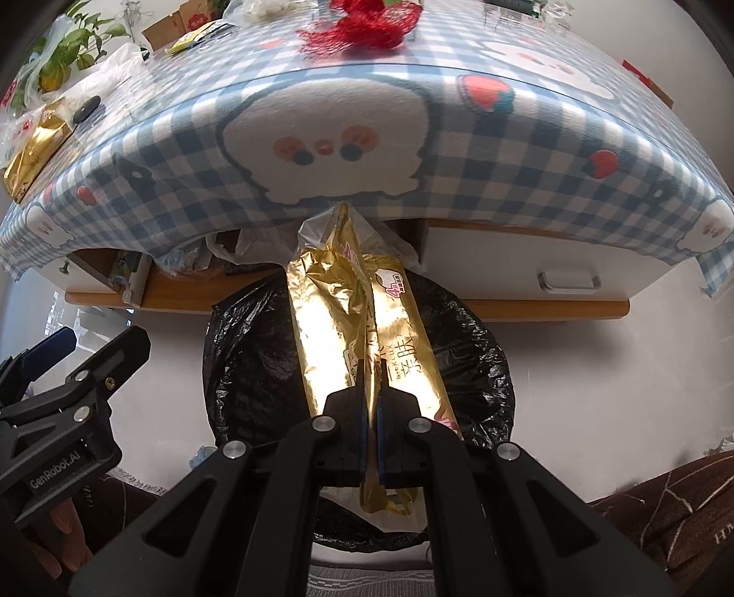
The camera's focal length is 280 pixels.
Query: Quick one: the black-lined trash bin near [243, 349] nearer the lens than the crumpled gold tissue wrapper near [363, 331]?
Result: No
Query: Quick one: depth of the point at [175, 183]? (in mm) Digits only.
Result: 131
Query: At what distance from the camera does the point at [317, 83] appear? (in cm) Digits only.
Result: 9.2
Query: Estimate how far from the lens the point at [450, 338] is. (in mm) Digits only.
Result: 277
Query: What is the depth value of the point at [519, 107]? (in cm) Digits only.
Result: 9.1
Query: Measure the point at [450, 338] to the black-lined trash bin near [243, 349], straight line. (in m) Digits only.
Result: 0.206
